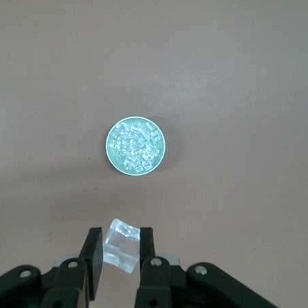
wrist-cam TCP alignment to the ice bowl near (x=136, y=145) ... 11 mm to the right / 10 mm up
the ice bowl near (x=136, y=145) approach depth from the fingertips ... 449 mm
